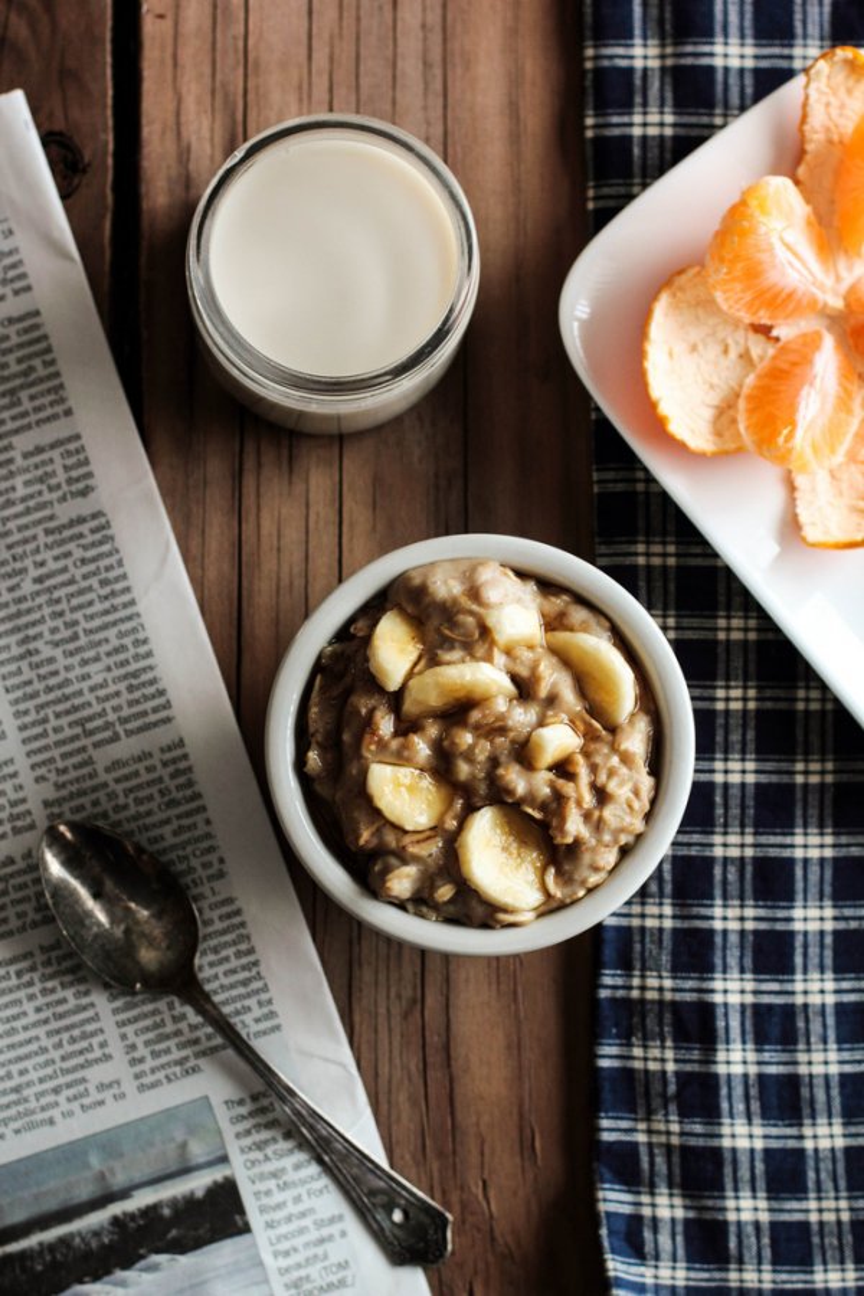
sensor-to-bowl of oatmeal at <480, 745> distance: 473 millimeters
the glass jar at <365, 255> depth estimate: 532 millimeters
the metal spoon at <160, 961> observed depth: 543 millimeters
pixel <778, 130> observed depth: 541 millimeters
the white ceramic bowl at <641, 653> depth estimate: 494 millimeters
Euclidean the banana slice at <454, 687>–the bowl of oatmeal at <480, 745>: 15 millimeters
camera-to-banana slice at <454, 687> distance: 472 millimeters
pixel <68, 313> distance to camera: 556 millimeters
